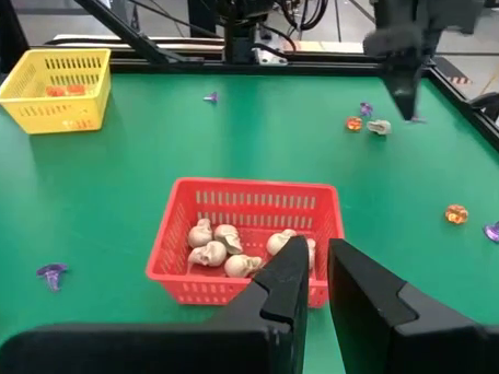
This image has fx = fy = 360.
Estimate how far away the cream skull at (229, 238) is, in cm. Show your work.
Physical span: about 3.5 cm
Edges: (217, 226), (242, 251)
Span in the image = sqrt((242 - 217)^2 + (251 - 226)^2) = 35 px
Distance = focal length * physical span / span in the image = 360 * 3.5 / 35 = 36.0 cm
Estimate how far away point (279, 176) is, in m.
0.44
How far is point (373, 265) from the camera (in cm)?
8.3
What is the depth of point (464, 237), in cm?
39.1
